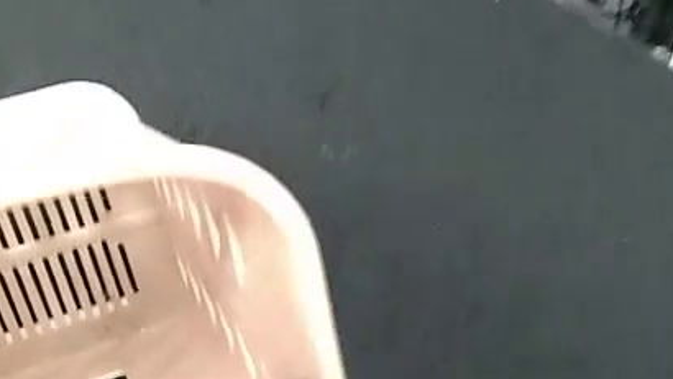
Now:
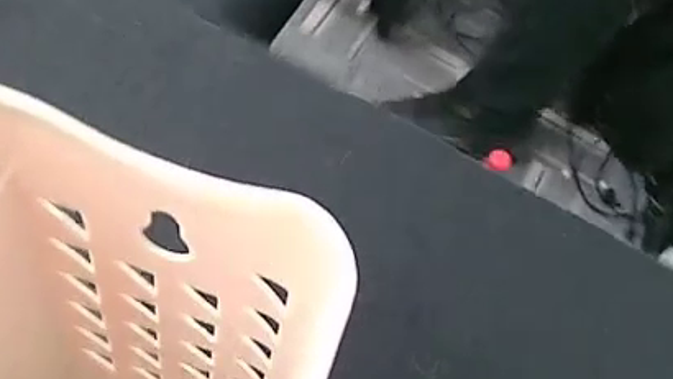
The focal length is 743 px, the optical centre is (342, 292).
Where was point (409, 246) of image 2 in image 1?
[328, 32]
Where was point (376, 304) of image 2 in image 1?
[288, 103]
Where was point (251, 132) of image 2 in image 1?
out of view
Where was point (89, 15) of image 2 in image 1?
out of view
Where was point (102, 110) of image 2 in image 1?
out of view
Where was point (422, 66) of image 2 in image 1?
out of view
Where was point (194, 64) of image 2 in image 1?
out of view
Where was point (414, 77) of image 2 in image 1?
out of view
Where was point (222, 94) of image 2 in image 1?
out of view
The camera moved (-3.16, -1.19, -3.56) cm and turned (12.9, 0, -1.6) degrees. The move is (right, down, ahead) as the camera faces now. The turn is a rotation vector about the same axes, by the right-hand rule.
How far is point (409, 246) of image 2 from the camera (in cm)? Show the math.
Same point in image 1: (328, 32)
Lens distortion: small
With the camera's turn undone = (328, 32) rotated by (-12.9, 0, 1.6) degrees = (333, 209)
Shift in x = 333 - 409 = -76 px
Pixels from centre = 333 - 342 = -9 px
Depth = (focal length * move right - pixels from centre * move ahead) / shift = (743 * (-3.16) - (-9) * (-3.56)) / (-76) = (-2347.88 - 32.04) / (-76) = -2379.92 / (-76) = 31.3 cm
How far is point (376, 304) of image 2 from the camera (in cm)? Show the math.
Same point in image 1: (288, 103)
Lens distortion: small
With the camera's turn undone = (288, 103) rotated by (-12.9, 0, 1.6) degrees = (293, 273)
Shift in x = 293 - 376 = -83 px
Pixels from centre = 293 - 342 = -49 px
Depth = (focal length * move right - pixels from centre * move ahead) / shift = (743 * (-3.16) - (-49) * (-3.56)) / (-83) = (-2347.88 - 174.44) / (-83) = -2522.32 / (-83) = 30.4 cm
